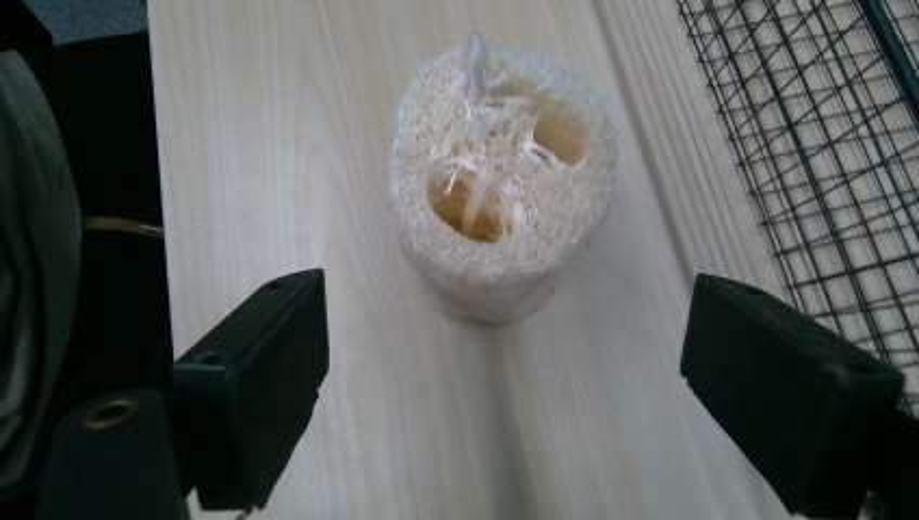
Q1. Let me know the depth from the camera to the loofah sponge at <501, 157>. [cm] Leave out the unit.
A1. 11.8

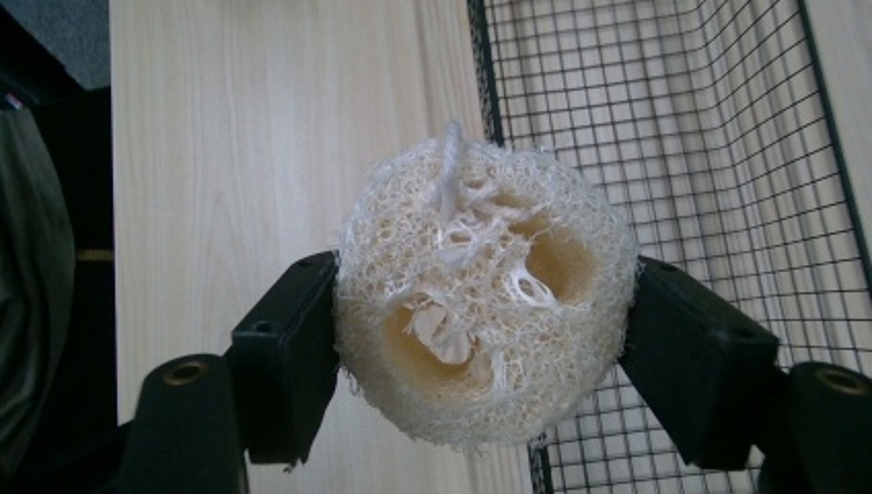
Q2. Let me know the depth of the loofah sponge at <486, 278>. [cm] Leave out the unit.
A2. 8.2

